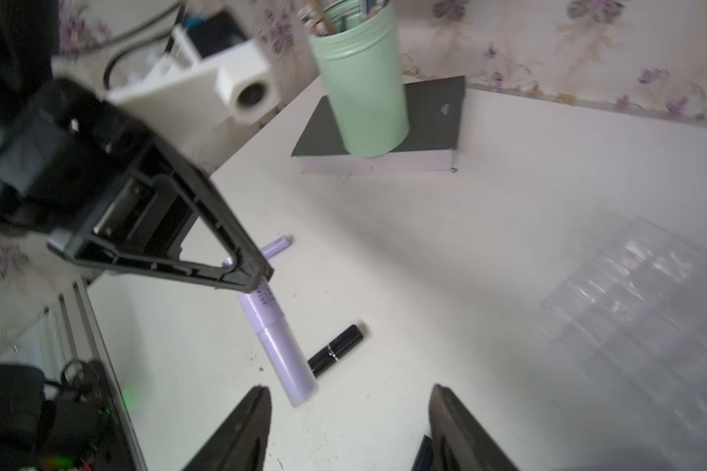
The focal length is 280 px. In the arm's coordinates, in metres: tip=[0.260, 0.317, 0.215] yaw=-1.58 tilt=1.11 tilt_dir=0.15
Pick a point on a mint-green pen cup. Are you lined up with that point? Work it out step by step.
Mint-green pen cup: pixel (357, 57)
Going straight down, the gripper lands at: (415, 435)
Offset right in the picture ≈ -0.001 m
Offset up in the picture ≈ 0.326 m
Picture right, in the arm's axes = (cos(yaw), sin(yaw)) = (cos(-1.58), sin(-1.58)) = (-0.009, -1.000)
Picture up, in the arm's axes = (-sin(yaw), cos(yaw)) = (1.000, -0.009)
Move = offset right × picture right + offset up × picture up = -0.001 × (-0.009, -1.000) + 0.326 × (1.000, -0.009) = (0.326, -0.002) m
Target = tip + move = (0.260, 0.317) + (0.326, -0.002) = (0.586, 0.315) m
Length of the move = √(0.326² + (-0.002)²) = 0.326 m
Lined up (within 0.02 m)? 0.326 ≥ 0.02, so no
